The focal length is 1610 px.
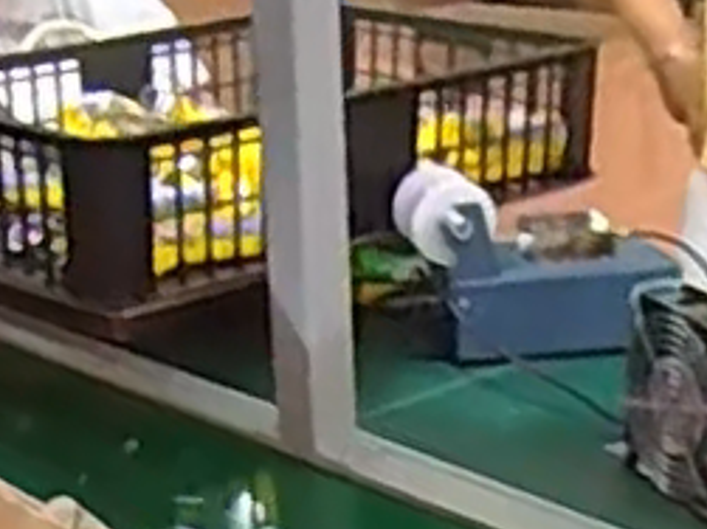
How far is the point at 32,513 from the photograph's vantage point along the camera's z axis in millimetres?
512

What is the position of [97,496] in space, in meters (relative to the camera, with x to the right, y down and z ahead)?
(-0.212, 0.192, 1.310)

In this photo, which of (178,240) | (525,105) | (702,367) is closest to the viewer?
(702,367)

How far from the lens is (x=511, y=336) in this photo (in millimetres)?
1247

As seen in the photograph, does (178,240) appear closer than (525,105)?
Yes

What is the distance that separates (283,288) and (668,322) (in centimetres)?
24.8

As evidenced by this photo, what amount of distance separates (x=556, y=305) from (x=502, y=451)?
177mm

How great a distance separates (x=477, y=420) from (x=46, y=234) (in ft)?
1.173

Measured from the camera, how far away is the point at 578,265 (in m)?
1.262

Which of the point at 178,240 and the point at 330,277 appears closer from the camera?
the point at 330,277

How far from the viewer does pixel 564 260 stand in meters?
1.265

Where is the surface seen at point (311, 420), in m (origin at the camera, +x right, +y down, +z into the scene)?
(-0.029, 0.106, 1.084)

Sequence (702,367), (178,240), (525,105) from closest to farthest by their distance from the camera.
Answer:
(702,367), (178,240), (525,105)

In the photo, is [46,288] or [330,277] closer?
[330,277]

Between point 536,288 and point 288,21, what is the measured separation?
345mm

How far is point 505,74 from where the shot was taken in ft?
4.643

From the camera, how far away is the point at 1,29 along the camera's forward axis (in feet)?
7.072

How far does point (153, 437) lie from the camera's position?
1.275m

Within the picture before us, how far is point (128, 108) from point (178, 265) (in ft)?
1.126

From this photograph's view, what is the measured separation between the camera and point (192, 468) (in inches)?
49.87

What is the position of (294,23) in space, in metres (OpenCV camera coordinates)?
(-0.038, -0.150, 1.008)

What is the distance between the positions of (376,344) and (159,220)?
0.233 m

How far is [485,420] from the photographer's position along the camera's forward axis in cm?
115.7
